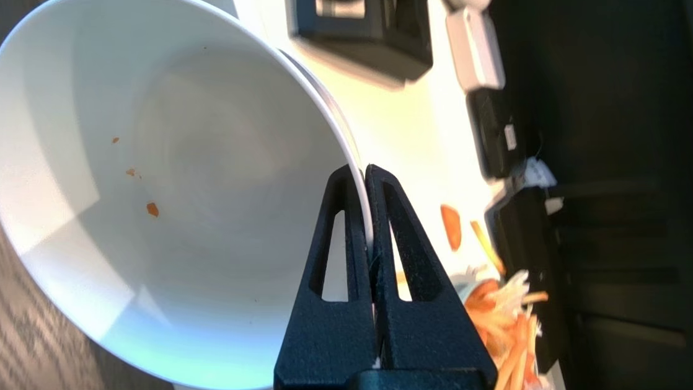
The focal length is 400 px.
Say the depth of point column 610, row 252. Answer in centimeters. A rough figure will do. Its depth is about 52 cm.
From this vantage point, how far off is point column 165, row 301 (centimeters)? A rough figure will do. Depth: 16 cm.
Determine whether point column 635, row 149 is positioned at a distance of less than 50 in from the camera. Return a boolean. true
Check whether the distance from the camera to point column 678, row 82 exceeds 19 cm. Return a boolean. true
